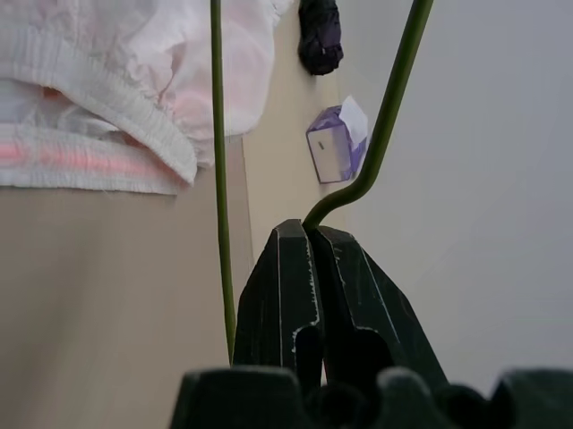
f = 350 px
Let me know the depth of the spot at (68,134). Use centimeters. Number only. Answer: 19.3
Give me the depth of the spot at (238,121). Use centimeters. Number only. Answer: 29.4
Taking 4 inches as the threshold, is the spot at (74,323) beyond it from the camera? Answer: Yes.
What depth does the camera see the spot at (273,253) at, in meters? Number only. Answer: 0.073
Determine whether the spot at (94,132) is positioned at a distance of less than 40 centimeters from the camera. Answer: Yes.
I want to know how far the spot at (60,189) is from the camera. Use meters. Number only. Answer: 0.195
